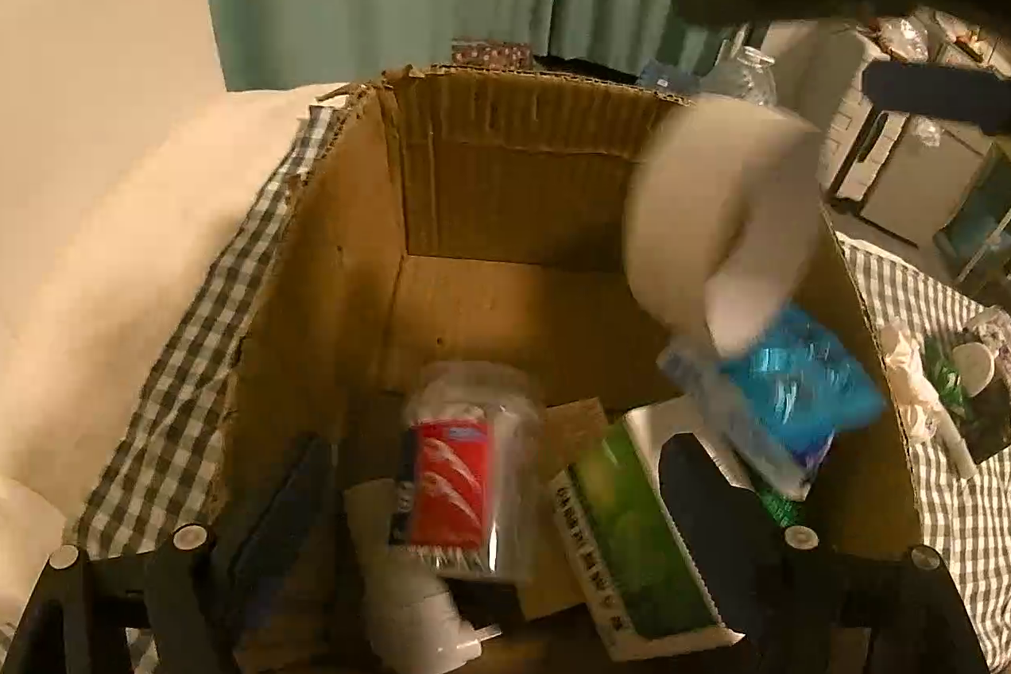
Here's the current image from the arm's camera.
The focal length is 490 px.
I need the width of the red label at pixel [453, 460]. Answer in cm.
2.6 cm
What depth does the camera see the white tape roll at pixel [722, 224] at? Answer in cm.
10.0 cm
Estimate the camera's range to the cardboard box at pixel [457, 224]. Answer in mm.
290 mm
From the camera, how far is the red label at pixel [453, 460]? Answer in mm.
173 mm
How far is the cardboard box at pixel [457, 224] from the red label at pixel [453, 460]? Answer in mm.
158 mm
